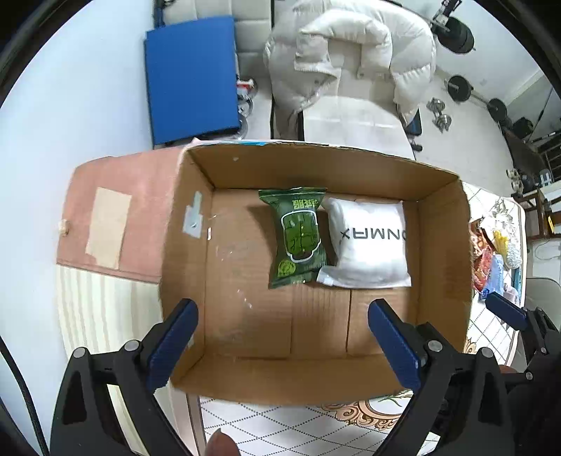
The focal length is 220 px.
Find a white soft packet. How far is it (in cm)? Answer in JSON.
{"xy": [372, 242], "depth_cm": 23.1}
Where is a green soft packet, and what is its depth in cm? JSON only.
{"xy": [298, 239], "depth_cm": 24.4}
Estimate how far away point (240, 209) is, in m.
0.291
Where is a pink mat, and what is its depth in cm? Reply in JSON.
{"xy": [149, 216], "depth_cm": 29.3}
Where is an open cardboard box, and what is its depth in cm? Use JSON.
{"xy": [196, 246], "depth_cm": 24.9}
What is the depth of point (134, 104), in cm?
45.2
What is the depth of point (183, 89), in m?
0.503
